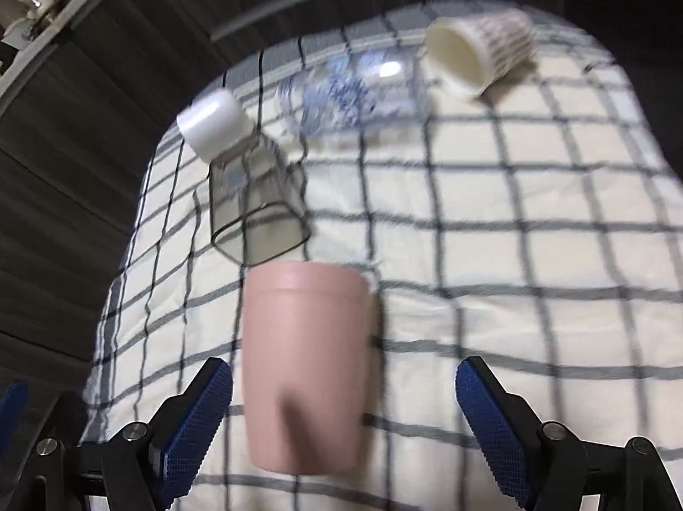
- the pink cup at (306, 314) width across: 68 mm.
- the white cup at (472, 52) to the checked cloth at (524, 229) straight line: 149 mm.
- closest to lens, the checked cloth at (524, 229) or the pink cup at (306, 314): The pink cup.
